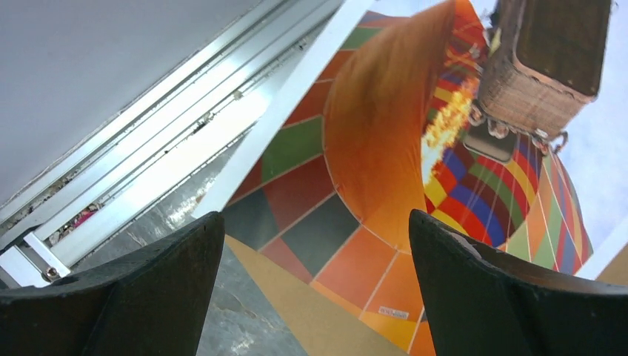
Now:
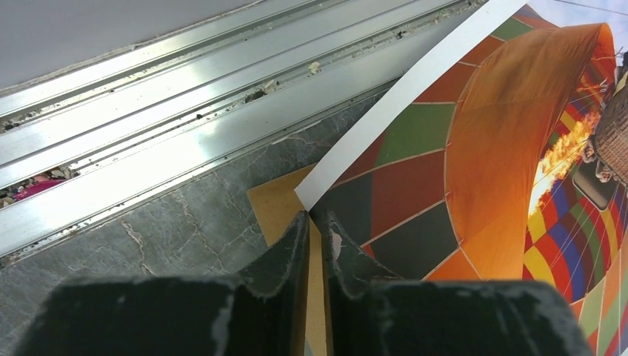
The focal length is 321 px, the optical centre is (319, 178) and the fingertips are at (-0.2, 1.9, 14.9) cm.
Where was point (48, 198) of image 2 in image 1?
[91, 223]
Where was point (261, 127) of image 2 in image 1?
[203, 153]
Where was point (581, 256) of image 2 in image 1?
[493, 208]
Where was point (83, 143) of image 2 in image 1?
[103, 184]
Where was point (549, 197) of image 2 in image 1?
[441, 165]
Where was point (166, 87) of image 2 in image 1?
[145, 134]
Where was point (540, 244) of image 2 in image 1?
[443, 206]
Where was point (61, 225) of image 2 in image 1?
[103, 237]
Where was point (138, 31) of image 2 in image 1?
[119, 101]
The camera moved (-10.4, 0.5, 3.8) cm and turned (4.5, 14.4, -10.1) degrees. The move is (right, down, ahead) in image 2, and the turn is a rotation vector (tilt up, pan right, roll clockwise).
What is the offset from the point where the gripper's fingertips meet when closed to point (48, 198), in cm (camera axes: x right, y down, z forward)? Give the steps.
Match in image 1: (91, 223)
Lens distortion: small
Corrected for the turn = (91, 223) rotated by (-4.5, -14.4, 10.1) degrees = (-73, 204)
Shift in x = -73 − 48 = -121 px
Pixels from centre = -73 − 319 = -392 px
Depth = (focal length × move right − pixels from centre × move ahead) ÷ shift = (321 × (-10.4) − (-392) × 3.8) ÷ (-121) = (-3338.4 − (-1489.6)) ÷ (-121) = -1848.8 ÷ (-121) = 15.3 cm
Right of the camera ≈ -13.1 cm
Down from the camera ≈ 0.9 cm
From the fingertips = (right, down, depth) − fingertips = (-13.1, 0.9, 15.3) − (-0.2, 1.9, 14.9) = (-12.9, -1.0, 0.4) cm
Would closing now pinch that exact spot? no
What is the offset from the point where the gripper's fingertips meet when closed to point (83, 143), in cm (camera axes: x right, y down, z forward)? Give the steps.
Match in image 1: (103, 184)
Lens distortion: small
Corrected for the turn = (103, 184) rotated by (-4.5, -14.4, 10.1) degrees = (-41, 158)
Shift in x = -41 − 83 = -124 px
Pixels from centre = -41 − 319 = -360 px
Depth = (focal length × move right − pixels from centre × move ahead) ÷ shift = (321 × (-10.4) − (-360) × 3.8) ÷ (-124) = (-3338.4 − (-1368)) ÷ (-124) = -1970.4 ÷ (-124) = 15.9 cm
Right of the camera = (x − centre x) × depth ÷ focal length = (83 − 319) × 15.9 ÷ 321 = -11.7 cm
Down from the camera = (y − centre y) × depth ÷ focal length = (143 − 178) × 15.9 ÷ 321 = -1.7 cm
From the fingertips = (right, down, depth) − fingertips = (-11.7, -1.7, 15.9) − (-0.2, 1.9, 14.9) = (-11.5, -3.6, 1.0) cm
Would closing now pinch that exact spot? no
